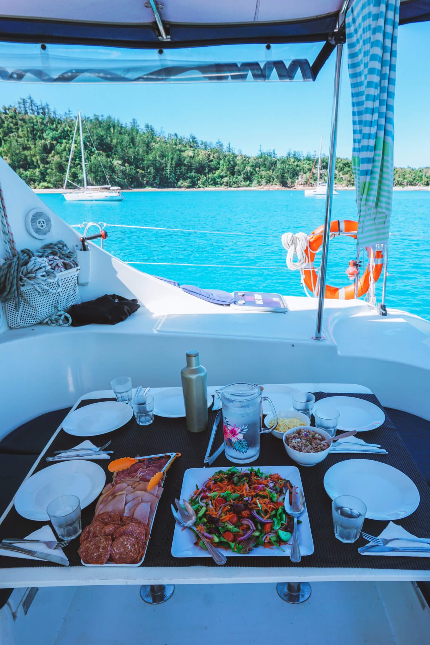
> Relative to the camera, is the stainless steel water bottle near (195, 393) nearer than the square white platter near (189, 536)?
No
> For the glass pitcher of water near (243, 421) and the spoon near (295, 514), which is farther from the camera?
The glass pitcher of water
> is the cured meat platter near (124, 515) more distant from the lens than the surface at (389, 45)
No
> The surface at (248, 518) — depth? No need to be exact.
103 centimeters
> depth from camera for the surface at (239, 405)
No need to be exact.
119 centimeters
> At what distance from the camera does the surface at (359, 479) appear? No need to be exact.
118 centimeters
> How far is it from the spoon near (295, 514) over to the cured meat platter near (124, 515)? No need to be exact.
40 centimeters
